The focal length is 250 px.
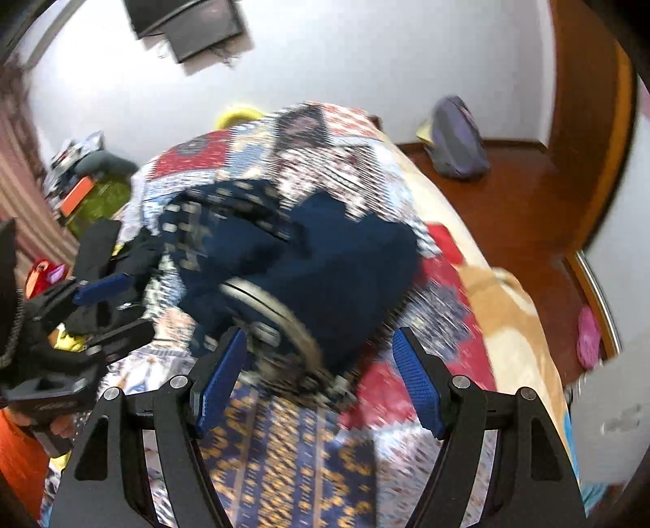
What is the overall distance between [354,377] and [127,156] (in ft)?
6.383

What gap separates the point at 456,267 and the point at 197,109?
1525 mm

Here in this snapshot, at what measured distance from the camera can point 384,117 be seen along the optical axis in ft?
4.006

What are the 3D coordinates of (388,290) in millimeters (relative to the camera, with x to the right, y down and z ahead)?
(66, 20, 224)

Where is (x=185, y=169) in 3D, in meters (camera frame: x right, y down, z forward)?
(-0.366, -0.274, 0.586)

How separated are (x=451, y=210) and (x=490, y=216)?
765 mm

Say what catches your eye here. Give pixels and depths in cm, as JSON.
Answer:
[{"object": "purple backpack", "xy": [454, 138], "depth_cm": 102.6}, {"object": "beige blanket", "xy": [499, 309], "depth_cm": 22.5}]

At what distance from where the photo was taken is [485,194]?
1.023 metres

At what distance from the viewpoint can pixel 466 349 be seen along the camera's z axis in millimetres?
206

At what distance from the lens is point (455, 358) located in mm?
205

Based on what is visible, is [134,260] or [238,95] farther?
[238,95]

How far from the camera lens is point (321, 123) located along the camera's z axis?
556 mm

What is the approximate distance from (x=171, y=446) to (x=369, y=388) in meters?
0.208

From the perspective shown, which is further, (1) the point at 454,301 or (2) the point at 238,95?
(2) the point at 238,95

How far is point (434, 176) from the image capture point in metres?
1.180

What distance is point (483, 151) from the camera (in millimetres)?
1037

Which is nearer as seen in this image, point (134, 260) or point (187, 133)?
point (134, 260)

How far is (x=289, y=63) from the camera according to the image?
3.173ft
